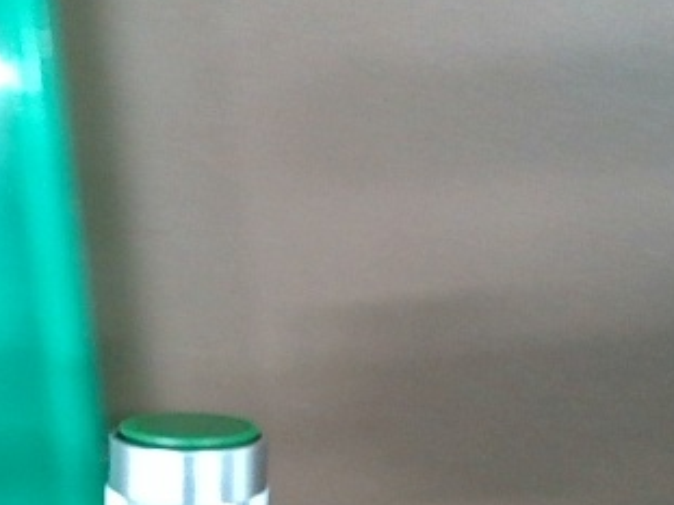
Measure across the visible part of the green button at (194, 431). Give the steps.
Physical size ≈ 2.4 cm
Endpoints: (118, 431), (258, 431)
Size in the image = 258 - 118 = 140 px
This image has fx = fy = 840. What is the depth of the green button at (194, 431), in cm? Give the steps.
Depth = focal length × physical size / size in the image = 840 × 2.4 / 140 = 14.4 cm
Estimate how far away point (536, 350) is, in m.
0.25
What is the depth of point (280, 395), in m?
0.26
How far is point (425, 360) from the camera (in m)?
0.25
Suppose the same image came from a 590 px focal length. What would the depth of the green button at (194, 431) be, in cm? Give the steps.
Depth = focal length × physical size / size in the image = 590 × 2.4 / 140 = 10.1 cm
